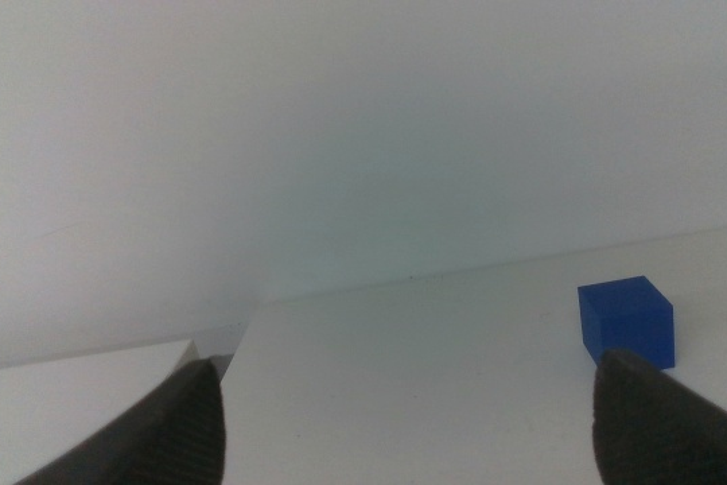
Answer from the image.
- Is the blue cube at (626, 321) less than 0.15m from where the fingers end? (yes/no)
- no
